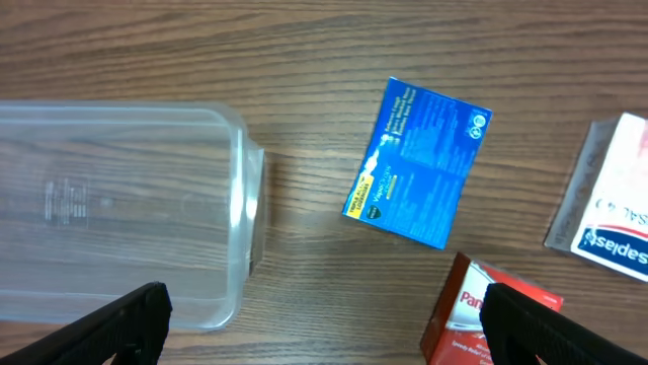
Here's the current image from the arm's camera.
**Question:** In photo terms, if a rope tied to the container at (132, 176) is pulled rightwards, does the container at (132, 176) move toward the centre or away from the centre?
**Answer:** Toward the centre

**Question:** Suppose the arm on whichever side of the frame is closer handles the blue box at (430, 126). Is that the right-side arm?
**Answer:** Yes

